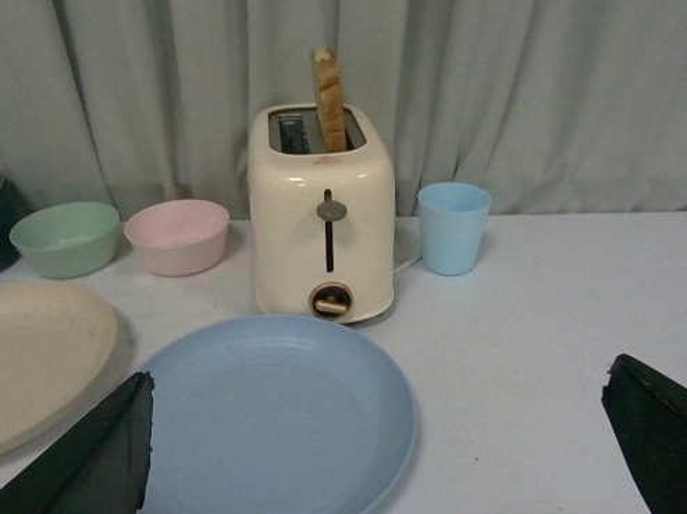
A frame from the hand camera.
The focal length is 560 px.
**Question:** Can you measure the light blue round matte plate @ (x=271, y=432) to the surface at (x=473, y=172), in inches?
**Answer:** 16.4

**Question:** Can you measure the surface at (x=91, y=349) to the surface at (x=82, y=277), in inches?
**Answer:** 6.0

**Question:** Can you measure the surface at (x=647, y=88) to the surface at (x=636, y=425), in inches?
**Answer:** 25.8

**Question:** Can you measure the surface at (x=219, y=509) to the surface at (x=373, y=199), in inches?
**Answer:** 10.4

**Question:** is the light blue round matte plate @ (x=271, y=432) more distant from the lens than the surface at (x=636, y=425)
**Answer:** Yep

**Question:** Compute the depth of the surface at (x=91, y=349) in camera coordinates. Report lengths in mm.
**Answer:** 483

